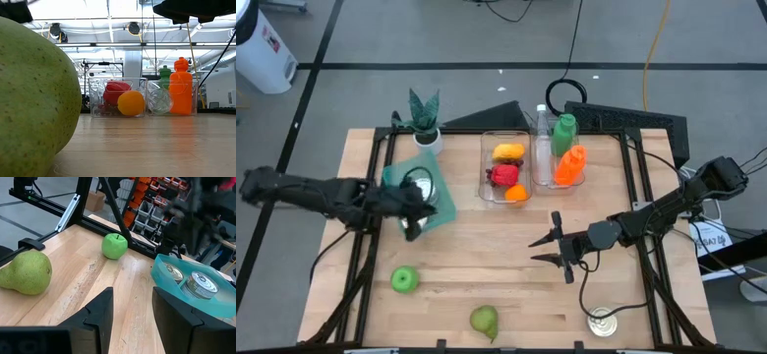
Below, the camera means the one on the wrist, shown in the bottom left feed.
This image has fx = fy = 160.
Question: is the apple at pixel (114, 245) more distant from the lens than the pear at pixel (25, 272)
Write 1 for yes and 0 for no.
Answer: 1

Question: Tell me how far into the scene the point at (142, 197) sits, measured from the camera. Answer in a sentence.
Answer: It's about 94.1 inches away.

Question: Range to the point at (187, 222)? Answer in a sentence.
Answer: Its depth is about 14.3 inches.

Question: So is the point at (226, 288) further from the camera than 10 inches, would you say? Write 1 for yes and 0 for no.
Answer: 1

